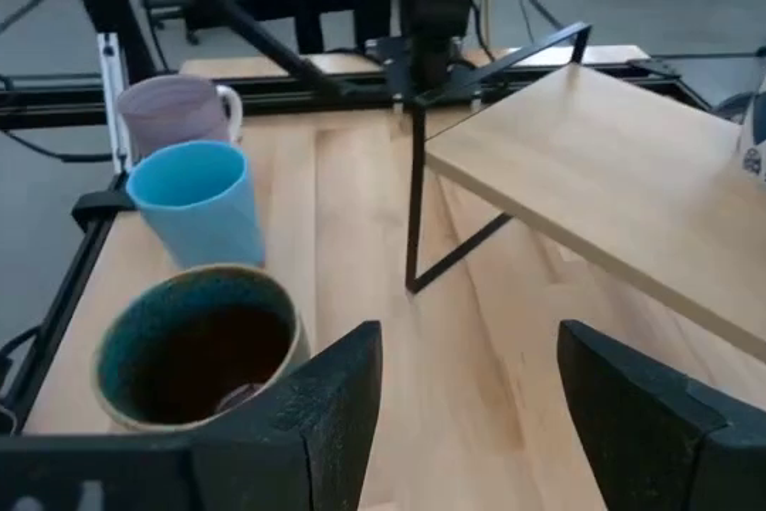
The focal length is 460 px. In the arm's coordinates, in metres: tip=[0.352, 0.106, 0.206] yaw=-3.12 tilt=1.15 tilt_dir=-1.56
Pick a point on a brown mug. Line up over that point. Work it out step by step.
Brown mug: at (195, 348)
Spot straight below the gripper: below the picture
Error right in the picture ~ -0.156 m
Error up in the picture ~ 0.099 m
Picture right, in the arm's axes = (cos(yaw), sin(yaw)) = (cos(-3.12), sin(-3.12)) = (-1.000, -0.022)
Picture up, in the arm's axes = (-sin(yaw), cos(yaw)) = (0.022, -1.000)
Move = error right * picture right + error up * picture up = -0.156 * (-1.000, -0.022) + 0.099 * (0.022, -1.000) = (0.158, -0.096) m
New position = tip + move = (0.352, 0.106) + (0.158, -0.096) = (0.510, 0.010) m
Length of the move = sqrt(0.158**2 + (-0.096)**2) = 0.185 m
Lined up before the move (within 0.02 m)? 0.185 >= 0.02, so no
